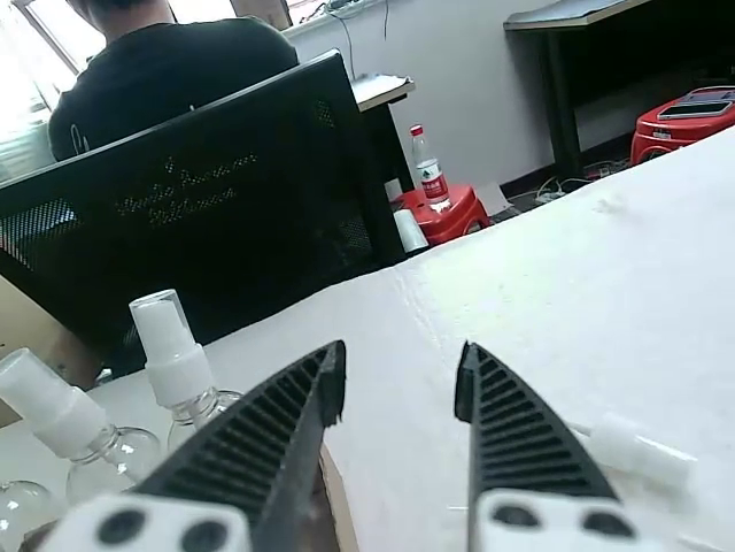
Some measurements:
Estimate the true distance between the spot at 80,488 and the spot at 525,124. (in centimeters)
about 188.3 centimeters
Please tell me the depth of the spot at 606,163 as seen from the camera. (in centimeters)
about 177.4 centimeters
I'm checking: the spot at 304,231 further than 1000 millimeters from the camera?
nope
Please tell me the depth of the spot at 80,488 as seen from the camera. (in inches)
about 8.3 inches
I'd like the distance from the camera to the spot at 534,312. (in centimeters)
about 33.7 centimeters
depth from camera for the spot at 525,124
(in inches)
about 73.3 inches
